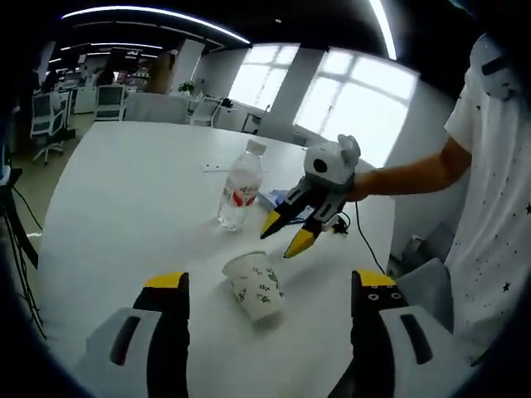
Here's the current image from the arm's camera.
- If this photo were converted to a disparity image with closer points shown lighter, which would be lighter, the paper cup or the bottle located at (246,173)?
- the paper cup
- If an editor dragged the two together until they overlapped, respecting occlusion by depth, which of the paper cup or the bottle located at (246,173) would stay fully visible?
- the paper cup
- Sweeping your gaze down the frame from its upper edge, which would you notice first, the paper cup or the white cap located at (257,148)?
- the white cap
